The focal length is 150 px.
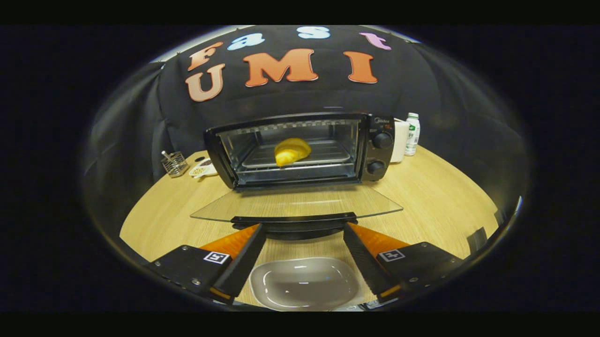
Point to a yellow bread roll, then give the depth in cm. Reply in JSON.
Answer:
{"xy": [291, 150], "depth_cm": 30.9}

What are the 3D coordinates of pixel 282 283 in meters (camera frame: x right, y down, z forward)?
(-0.030, 0.175, 0.159)

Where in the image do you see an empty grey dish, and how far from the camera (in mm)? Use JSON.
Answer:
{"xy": [303, 283], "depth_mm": 158}

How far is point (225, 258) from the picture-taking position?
7.4 cm

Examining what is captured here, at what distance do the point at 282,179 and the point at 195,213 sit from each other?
24.6cm

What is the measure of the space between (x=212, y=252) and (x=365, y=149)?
0.952ft

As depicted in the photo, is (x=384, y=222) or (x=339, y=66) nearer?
(x=384, y=222)

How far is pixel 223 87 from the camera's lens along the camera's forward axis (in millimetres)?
626

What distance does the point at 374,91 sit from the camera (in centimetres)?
63.4

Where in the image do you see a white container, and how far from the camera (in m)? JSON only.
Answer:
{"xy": [399, 140], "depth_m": 0.365}

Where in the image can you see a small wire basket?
(174,163)

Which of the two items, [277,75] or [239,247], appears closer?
[239,247]

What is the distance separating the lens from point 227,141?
0.968ft

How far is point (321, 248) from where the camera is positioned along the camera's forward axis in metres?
0.211

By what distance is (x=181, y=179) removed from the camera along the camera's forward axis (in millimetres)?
464

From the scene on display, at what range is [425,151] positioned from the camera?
1.681 ft

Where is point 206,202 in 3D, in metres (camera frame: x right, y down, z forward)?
(-0.251, 0.082, 0.334)

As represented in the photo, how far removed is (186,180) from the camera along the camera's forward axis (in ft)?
1.468

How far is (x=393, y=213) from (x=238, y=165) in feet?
1.184

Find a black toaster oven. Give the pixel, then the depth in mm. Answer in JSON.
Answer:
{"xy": [375, 140], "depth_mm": 255}

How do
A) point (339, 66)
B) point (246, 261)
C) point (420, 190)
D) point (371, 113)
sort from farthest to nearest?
point (339, 66)
point (420, 190)
point (371, 113)
point (246, 261)

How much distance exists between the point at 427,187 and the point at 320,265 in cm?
34.0
